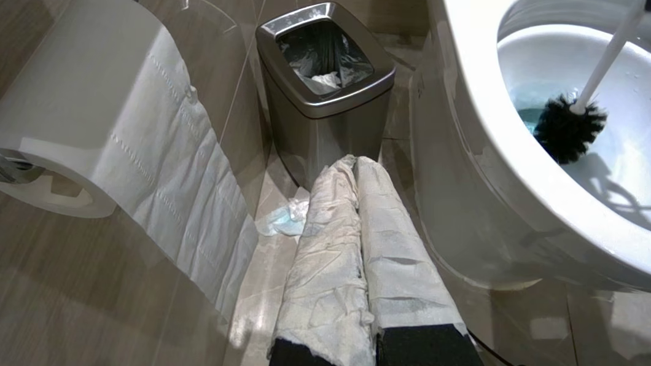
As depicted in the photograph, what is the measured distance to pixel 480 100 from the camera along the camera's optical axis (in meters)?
0.45

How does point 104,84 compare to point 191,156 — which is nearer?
point 104,84

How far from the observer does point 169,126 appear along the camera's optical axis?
235 millimetres

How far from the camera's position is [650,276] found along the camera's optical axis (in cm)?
34.4

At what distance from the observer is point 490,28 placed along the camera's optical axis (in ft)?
1.69

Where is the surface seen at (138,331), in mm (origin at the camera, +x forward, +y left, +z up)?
(407, 197, -156)

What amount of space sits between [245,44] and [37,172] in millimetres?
548

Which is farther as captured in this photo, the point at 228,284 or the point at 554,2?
the point at 554,2

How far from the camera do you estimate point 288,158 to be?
0.80 m

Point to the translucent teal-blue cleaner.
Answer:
(528, 116)

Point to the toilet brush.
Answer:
(608, 56)

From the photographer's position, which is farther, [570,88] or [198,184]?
[570,88]

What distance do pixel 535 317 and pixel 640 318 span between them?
187 millimetres

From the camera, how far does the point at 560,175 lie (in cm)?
39.5

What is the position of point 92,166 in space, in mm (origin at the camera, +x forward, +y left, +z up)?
(176, 105, 8)

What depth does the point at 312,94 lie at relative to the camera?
622mm

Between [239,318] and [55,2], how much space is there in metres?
0.59

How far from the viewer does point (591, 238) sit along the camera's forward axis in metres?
0.36

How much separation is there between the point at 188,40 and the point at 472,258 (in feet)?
1.86
